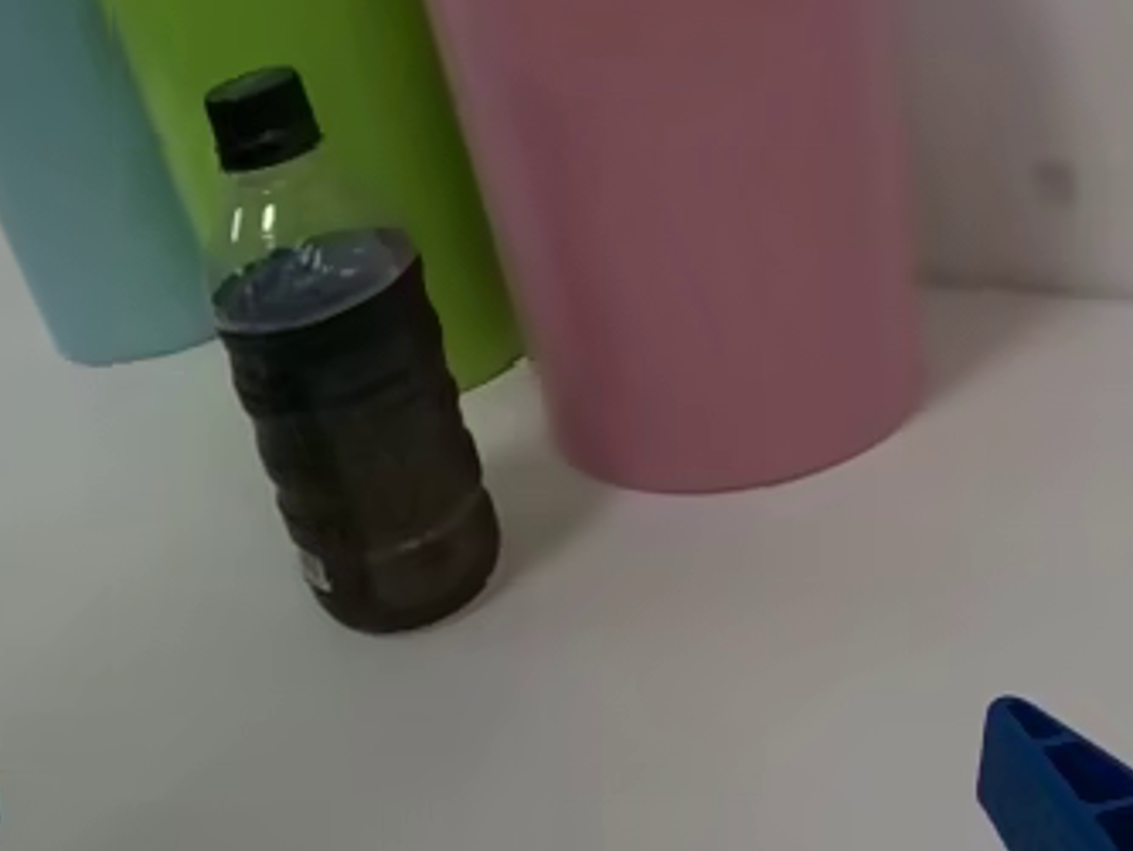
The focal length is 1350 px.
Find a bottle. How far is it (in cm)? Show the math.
Pixel: (331, 338)
Edges: (250, 77), (423, 626)
Span in the image = √((423 - 250)² + (626 - 77)²) = 576 px
Physical span ≈ 18.3 cm
Distance from the camera = focal length × physical span / span in the image = 1350 × 18.3 / 576 = 42.9 cm
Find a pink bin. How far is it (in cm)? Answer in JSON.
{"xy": [671, 73], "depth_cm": 39.5}
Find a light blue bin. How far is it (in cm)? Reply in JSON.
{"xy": [8, 28], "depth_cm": 59.9}
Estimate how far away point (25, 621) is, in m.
0.508
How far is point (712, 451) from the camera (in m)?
0.462
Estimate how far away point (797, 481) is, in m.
0.467
